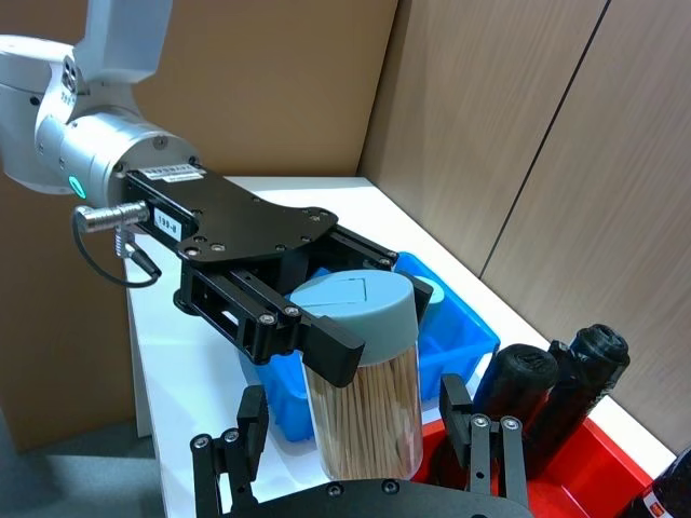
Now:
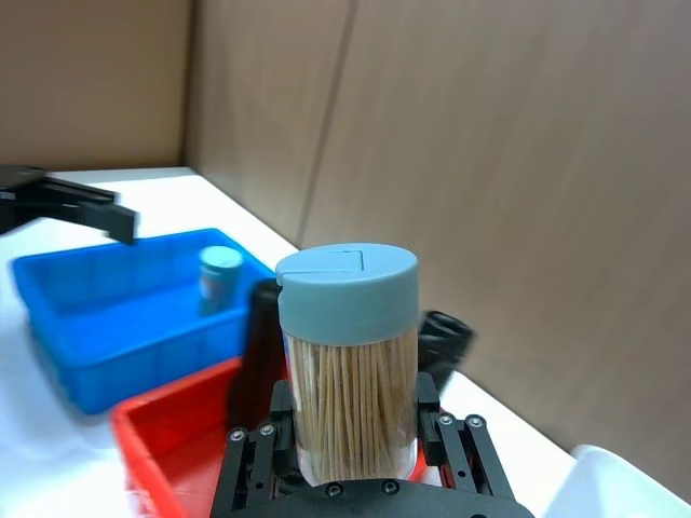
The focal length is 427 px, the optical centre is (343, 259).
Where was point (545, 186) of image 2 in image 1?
out of view
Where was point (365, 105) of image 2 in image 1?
[600, 131]
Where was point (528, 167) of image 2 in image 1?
out of view
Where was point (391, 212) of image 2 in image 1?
[616, 259]
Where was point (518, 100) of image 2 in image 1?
out of view
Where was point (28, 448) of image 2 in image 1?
hidden
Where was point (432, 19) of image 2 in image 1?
out of view
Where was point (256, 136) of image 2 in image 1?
[448, 155]
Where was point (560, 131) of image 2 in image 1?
out of view
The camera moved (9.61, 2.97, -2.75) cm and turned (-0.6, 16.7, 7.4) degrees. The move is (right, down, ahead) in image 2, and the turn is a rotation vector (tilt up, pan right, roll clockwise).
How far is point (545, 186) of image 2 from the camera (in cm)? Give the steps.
Same point in image 1: out of view, so can't triangulate
Depth: about 45.1 cm
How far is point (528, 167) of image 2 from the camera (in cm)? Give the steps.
Same point in image 1: out of view, so can't triangulate
Depth: about 46.0 cm
